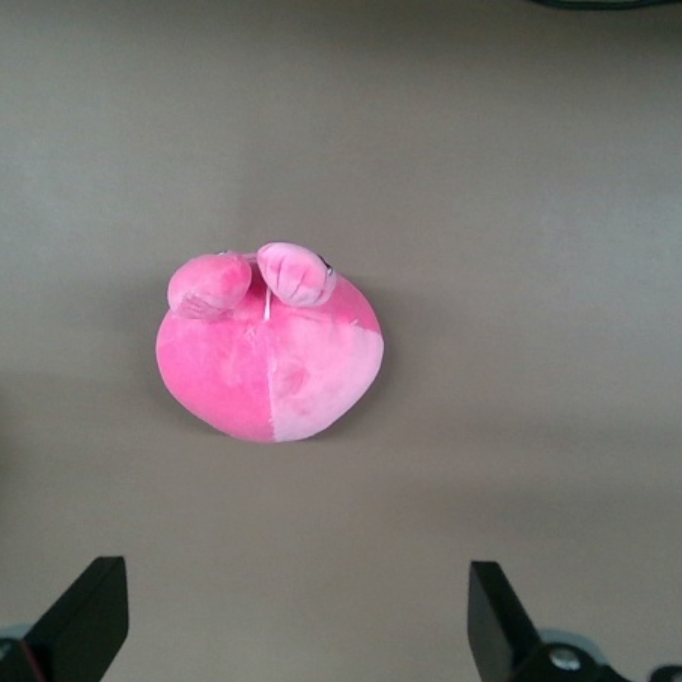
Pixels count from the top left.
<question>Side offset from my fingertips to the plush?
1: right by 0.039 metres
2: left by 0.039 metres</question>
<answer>2</answer>
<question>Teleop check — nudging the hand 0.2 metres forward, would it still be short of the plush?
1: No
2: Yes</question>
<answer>2</answer>
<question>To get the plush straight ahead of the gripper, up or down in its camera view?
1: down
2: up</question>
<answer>2</answer>
